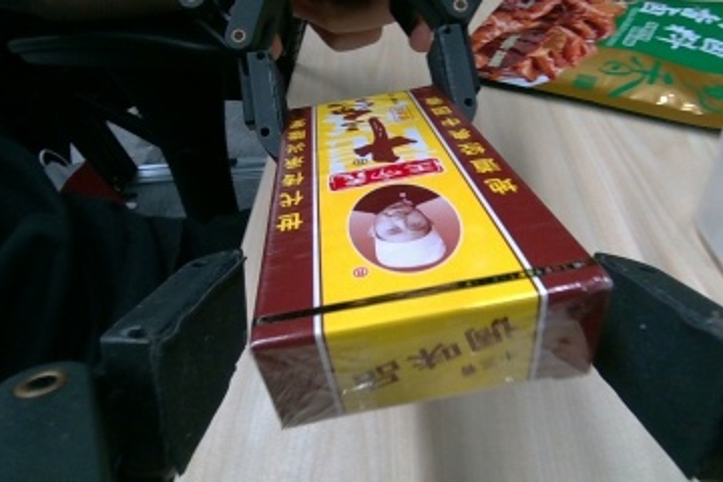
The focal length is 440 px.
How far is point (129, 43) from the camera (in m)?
0.340
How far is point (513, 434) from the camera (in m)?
0.164
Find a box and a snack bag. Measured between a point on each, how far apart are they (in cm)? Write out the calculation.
Box: at (432, 298), depth: about 8.0 cm
Snack bag: at (665, 59), depth: about 28.8 cm
Difference in the image plane: about 22.7 cm
Depth difference = 28.8 - 8.0 = 20.8 cm
Straight-line distance = sqrt(difference in the image plane^2 + depth difference^2) = sqrt(22.7^2 + 20.8^2) = 30.8 cm
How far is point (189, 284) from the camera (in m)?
0.081
